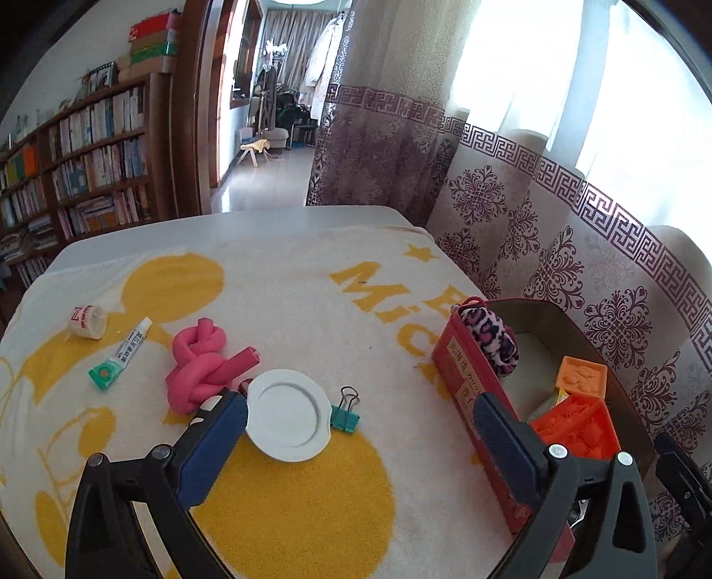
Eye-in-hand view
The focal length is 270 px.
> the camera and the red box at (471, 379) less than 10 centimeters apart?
no
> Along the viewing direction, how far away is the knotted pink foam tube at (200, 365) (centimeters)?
around 17.3 centimeters
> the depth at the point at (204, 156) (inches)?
around 46.0 inches
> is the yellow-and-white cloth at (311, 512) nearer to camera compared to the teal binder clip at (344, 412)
yes
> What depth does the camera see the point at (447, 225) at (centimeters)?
around 57.4 centimeters
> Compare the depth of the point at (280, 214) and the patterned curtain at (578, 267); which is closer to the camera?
the patterned curtain at (578, 267)
